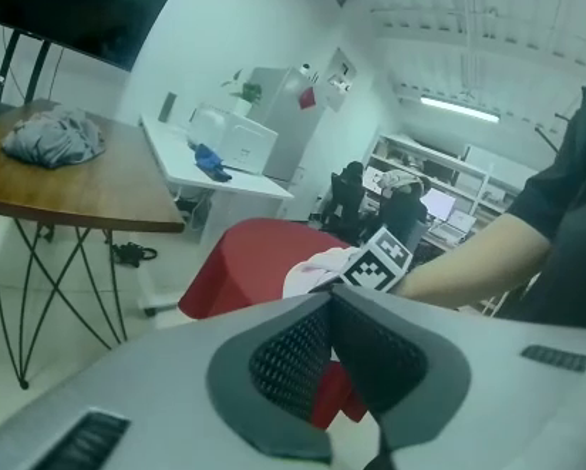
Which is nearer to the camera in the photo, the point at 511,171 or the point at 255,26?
the point at 255,26

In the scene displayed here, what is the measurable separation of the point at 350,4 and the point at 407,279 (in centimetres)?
268.8

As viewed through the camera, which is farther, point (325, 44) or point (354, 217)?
point (354, 217)

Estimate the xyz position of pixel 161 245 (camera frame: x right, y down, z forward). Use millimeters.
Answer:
(-957, 106, 1508)

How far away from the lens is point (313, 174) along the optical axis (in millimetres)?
2527

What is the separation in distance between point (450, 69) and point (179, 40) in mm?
3010

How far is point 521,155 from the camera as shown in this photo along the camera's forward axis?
2086 millimetres

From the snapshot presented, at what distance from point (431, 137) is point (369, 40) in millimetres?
2363

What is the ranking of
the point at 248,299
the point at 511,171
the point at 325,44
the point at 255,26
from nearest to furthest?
the point at 248,299, the point at 255,26, the point at 325,44, the point at 511,171

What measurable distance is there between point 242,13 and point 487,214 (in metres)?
3.632

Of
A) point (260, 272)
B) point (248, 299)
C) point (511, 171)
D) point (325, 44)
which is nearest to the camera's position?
point (248, 299)

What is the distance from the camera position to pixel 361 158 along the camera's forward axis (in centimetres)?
319.9

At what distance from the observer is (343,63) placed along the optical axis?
173.9cm

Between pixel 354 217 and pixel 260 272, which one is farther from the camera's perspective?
pixel 354 217

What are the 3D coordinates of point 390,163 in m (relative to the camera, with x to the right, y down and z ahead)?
(1.575, -1.137, 3.084)

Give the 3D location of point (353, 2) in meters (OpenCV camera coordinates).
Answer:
(0.535, -2.388, 1.342)

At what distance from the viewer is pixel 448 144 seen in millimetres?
3031

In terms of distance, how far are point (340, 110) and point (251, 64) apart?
1.172 m

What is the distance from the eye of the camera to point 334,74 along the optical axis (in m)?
1.780

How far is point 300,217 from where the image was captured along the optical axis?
9.360 feet

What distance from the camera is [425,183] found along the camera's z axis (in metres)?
1.706

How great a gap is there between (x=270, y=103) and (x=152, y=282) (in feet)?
4.455

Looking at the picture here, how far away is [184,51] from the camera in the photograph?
1138mm
